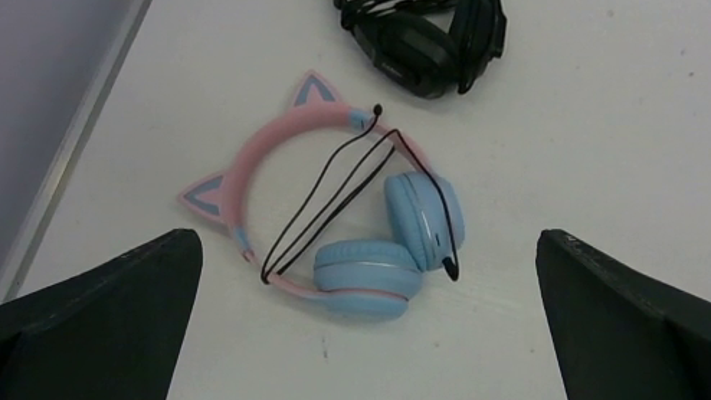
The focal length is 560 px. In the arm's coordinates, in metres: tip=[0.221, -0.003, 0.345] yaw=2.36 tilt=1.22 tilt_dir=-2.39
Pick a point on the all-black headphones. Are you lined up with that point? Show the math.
All-black headphones: pixel (425, 59)
Going straight down, the gripper lands at: (337, 330)
Offset right in the image: about 0.070 m
Offset up in the image: about 0.230 m
Image right, in the arm's axes = (cos(yaw), sin(yaw)) = (cos(2.36), sin(2.36)) = (-0.710, 0.704)
Image up, in the arm's axes = (-sin(yaw), cos(yaw)) = (-0.704, -0.710)
Move = offset right * image right + offset up * image up = 0.070 * (-0.710, 0.704) + 0.230 * (-0.704, -0.710) = (-0.212, -0.114) m
Goal = tip + move = (0.221, -0.003) + (-0.212, -0.114) = (0.009, -0.117) m
Distance to move = sqrt((-0.212)^2 + (-0.114)^2) = 0.241 m
Lined up (within 0.02 m)? 0.241 >= 0.02, so no
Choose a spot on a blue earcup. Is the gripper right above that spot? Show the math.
Blue earcup: pixel (367, 278)
Going straight down, the gripper lands at: (337, 330)
Offset right in the image: about 0.021 m
Offset up in the image: about 0.035 m
Image right, in the arm's axes = (cos(yaw), sin(yaw)) = (cos(2.36), sin(2.36)) = (-0.710, 0.704)
Image up, in the arm's axes = (-sin(yaw), cos(yaw)) = (-0.704, -0.710)
Move = offset right * image right + offset up * image up = 0.021 * (-0.710, 0.704) + 0.035 * (-0.704, -0.710) = (-0.040, -0.010) m
Goal = tip + move = (0.221, -0.003) + (-0.040, -0.010) = (0.181, -0.013) m
Distance to move = sqrt((-0.040)^2 + (-0.010)^2) = 0.041 m
Lined up (within 0.02 m)? 0.041 >= 0.02, so no
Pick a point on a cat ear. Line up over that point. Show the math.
Cat ear: pixel (202, 196)
Going straight down, the gripper lands at: (337, 330)
Offset right in the image: about -0.119 m
Offset up in the image: about 0.110 m
Image right, in the arm's axes = (cos(yaw), sin(yaw)) = (cos(2.36), sin(2.36)) = (-0.710, 0.704)
Image up, in the arm's axes = (-sin(yaw), cos(yaw)) = (-0.704, -0.710)
Move = offset right * image right + offset up * image up = -0.119 * (-0.710, 0.704) + 0.110 * (-0.704, -0.710) = (0.007, -0.162) m
Goal = tip + move = (0.221, -0.003) + (0.007, -0.162) = (0.228, -0.165) m
Distance to move = sqrt(0.007^2 + (-0.162)^2) = 0.162 m
Already lined up (within 0.02 m)? 0.162 >= 0.02, so no
